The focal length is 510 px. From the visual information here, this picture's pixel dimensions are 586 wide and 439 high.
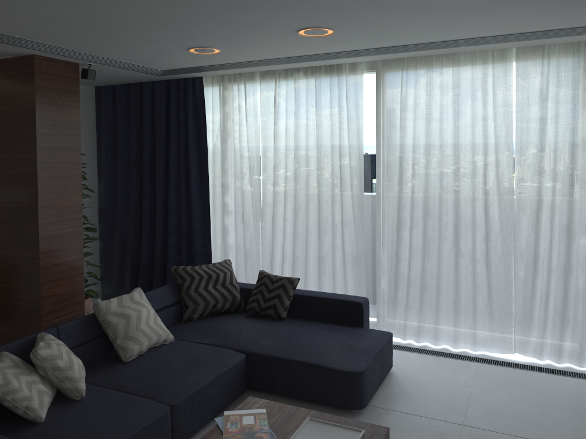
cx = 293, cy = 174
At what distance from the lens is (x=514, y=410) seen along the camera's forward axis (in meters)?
3.34

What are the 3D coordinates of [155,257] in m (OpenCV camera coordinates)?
(-1.54, 0.94, 5.70)

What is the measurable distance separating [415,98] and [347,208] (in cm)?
120

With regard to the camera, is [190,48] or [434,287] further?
[434,287]

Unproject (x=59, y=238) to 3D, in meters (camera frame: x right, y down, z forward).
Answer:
(-2.02, 0.55, 4.38)

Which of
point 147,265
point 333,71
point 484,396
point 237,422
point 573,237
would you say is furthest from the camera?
point 147,265

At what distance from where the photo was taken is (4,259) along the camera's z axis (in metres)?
4.40

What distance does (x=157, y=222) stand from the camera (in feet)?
18.6

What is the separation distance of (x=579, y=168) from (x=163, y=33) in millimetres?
3310

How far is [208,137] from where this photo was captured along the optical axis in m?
5.49

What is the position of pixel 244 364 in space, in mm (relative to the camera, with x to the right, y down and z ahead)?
(-340, 1341, 3554)

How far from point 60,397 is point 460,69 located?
12.4 ft

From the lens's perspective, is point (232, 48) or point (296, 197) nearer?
point (232, 48)

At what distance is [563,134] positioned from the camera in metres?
4.02

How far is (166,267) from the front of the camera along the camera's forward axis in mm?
5754

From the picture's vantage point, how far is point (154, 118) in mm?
5755

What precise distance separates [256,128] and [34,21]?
96.0 inches

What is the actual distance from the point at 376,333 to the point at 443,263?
936 mm

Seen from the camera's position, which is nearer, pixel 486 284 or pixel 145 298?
pixel 145 298

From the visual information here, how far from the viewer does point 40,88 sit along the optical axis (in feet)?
13.8

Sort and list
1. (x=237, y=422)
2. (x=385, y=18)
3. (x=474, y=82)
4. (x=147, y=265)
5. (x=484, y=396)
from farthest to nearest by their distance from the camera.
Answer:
(x=147, y=265) → (x=474, y=82) → (x=484, y=396) → (x=385, y=18) → (x=237, y=422)

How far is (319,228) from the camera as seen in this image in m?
4.91

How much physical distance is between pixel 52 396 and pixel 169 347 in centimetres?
96
